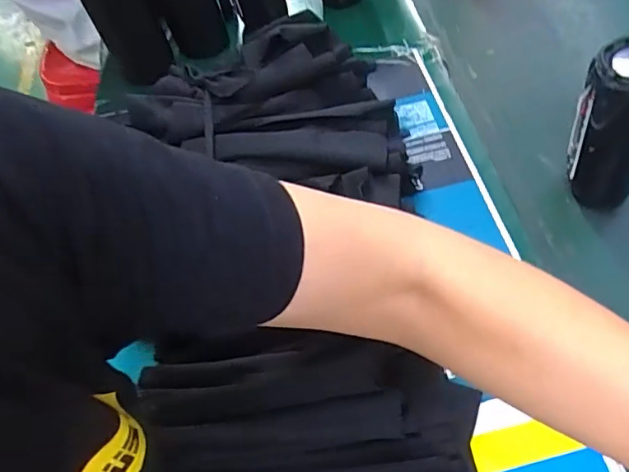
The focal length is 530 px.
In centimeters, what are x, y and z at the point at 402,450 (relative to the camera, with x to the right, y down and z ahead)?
(5.4, 13.1, 31.6)

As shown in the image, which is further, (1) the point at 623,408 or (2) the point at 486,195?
(2) the point at 486,195

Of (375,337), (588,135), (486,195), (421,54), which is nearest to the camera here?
(375,337)

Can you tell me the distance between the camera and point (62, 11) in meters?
0.984

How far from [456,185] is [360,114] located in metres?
0.114

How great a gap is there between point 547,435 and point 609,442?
0.371ft

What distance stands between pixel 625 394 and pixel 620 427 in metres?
0.019

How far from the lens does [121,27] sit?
595 millimetres

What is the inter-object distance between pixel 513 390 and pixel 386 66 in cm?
43.3

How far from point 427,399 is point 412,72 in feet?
1.314

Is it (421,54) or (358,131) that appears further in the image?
(421,54)

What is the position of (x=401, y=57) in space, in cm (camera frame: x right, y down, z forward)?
(10.3, -20.7, 60.6)

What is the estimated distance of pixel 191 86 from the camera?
0.469 m

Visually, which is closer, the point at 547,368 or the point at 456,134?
the point at 547,368

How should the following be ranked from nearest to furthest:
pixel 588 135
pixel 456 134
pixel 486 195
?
pixel 588 135, pixel 486 195, pixel 456 134

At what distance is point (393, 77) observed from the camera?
0.597 metres

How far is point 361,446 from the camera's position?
0.322 meters

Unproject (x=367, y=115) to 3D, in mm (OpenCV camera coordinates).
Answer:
(48, -104, 458)

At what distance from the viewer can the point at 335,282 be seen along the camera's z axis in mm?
255

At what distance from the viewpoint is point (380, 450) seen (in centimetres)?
31.9

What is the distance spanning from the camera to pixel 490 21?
0.647m

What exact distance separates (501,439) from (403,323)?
14.0 cm

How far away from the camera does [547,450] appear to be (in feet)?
1.134
